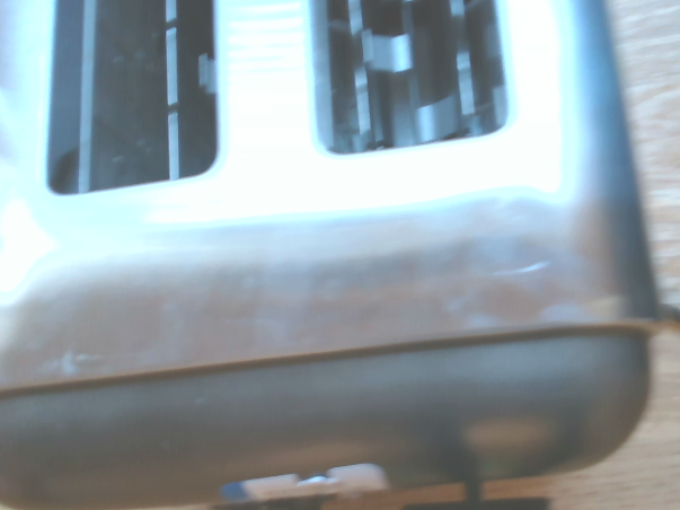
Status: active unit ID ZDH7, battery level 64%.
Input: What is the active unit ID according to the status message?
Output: ZDH7
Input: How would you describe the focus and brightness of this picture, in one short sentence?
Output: The picture is blurry, with bright, washed-out areas on the shiny metal.
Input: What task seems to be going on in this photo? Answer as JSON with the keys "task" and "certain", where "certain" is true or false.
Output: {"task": "viewing or approaching a toaster from above", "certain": false}
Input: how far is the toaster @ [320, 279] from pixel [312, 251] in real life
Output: About 0.2 inches, straight-line.
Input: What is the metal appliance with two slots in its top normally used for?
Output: Toasting bread
